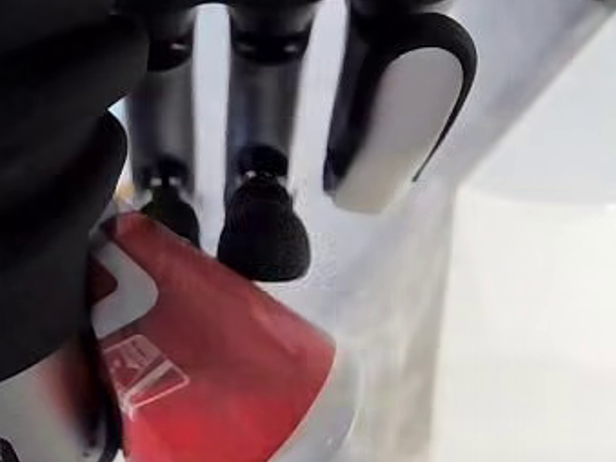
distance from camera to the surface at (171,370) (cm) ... 8
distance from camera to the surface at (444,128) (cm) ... 11
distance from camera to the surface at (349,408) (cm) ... 8
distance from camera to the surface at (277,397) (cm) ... 7
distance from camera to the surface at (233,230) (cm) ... 13
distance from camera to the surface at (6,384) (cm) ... 6
